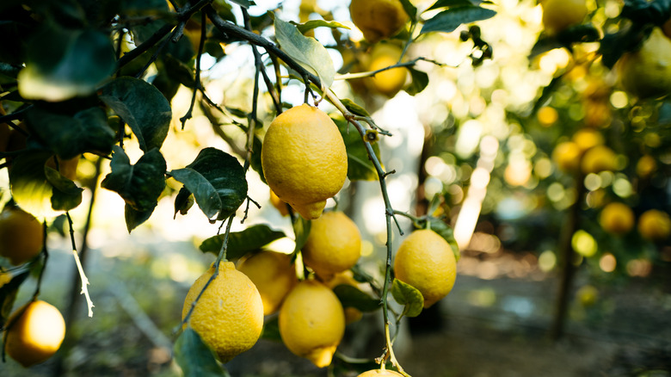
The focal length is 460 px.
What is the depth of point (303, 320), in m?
0.519
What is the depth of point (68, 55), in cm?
27.3
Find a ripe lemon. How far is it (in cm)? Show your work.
Location: (304, 159)
Opposite edges: (298, 106), (311, 219)
Size in pixels = √((311 - 298)² + (219 - 106)²) = 114 px
Actual size ≈ 10.1 cm
Depth = focal length × actual size / size in pixels = 460 × 10.1 / 114 = 40.8 cm
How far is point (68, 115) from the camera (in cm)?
32.8
